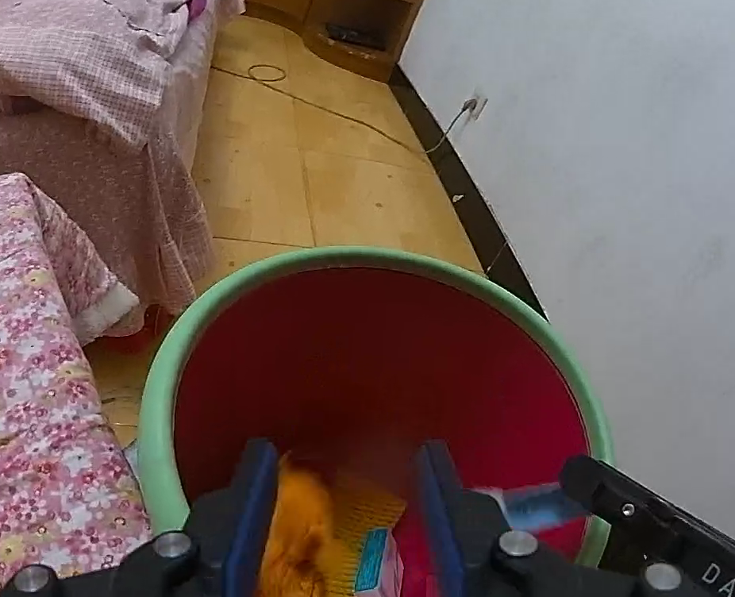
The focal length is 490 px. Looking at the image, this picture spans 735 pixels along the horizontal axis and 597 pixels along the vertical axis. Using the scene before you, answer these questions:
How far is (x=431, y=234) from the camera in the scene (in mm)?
1402

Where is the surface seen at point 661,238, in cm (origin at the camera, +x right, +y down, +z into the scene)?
(56.8, -12.3, 81.7)

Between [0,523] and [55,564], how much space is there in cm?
2.9

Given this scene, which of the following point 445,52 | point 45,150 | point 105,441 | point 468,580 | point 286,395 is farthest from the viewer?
point 445,52

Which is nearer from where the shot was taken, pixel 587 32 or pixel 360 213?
pixel 587 32

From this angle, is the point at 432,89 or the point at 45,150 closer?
the point at 45,150

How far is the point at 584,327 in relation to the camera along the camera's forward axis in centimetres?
99.8

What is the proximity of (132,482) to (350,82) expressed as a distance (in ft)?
7.076

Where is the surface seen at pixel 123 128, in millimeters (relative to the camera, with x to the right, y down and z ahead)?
(-297, -213, 521)

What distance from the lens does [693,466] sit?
686 millimetres

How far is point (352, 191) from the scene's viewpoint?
1.428m

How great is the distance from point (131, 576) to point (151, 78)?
2.060 feet

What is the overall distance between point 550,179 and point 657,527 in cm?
113.8

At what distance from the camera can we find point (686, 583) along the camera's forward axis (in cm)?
6.1

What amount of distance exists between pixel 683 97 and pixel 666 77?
0.067 meters

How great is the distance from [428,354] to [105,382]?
0.621 metres

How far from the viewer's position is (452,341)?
0.321 meters

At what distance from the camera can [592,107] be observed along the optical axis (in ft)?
3.289

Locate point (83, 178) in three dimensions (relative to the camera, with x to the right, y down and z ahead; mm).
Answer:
(-362, -160, 539)

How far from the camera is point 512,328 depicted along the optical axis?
297 mm

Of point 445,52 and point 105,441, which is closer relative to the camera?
point 105,441

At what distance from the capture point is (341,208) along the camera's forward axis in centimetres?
134.7

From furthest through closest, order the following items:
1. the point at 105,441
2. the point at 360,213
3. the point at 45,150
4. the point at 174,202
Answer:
the point at 360,213 → the point at 174,202 → the point at 45,150 → the point at 105,441
